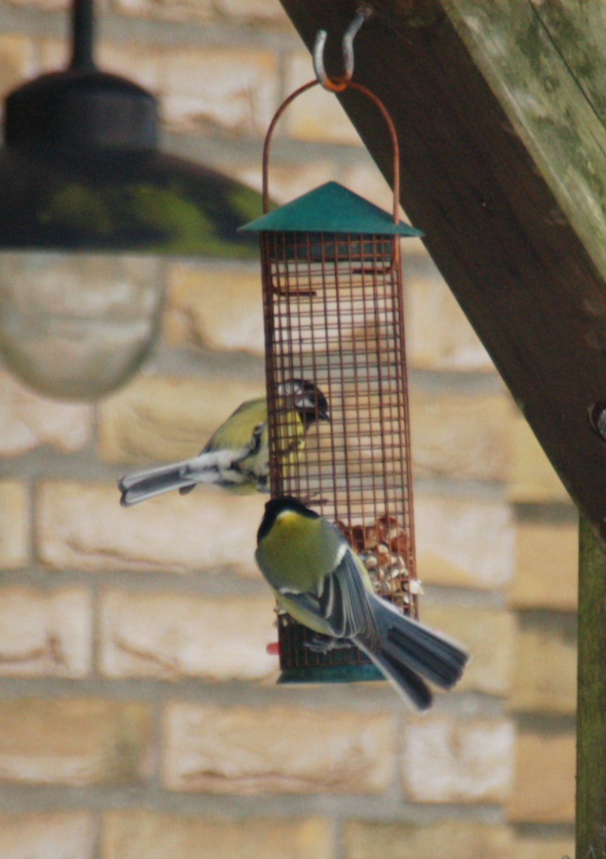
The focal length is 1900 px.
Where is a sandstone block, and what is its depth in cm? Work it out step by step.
Position in the image: (276, 751)
Opposite edges: (164, 747), (393, 753)
Span in the image = sqrt((393 - 164)^2 + (753 - 747)^2) = 229 px
Actual span: about 18.1 cm
Distance = focal length * actual span / span in the image = 1900 * 18.1 / 229 = 150.2 cm
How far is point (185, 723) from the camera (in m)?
1.486
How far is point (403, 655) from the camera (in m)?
1.169
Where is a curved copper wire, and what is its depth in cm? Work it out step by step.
Position in the image: (387, 122)
Opposite edges: (265, 138), (399, 144)
Span in the image = sqrt((399 - 265)^2 + (144 - 138)^2) = 134 px
Actual span: about 7.1 cm
Distance = focal length * actual span / span in the image = 1900 * 7.1 / 134 = 100.7 cm
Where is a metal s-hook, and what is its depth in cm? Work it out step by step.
Position in the image: (346, 52)
Opposite edges: (323, 86), (363, 4)
Span in the image = sqrt((363 - 323)^2 + (86 - 4)^2) = 91 px
Actual span: about 4.7 cm
Distance = focal length * actual span / span in the image = 1900 * 4.7 / 91 = 98.1 cm
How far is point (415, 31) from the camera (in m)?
0.942
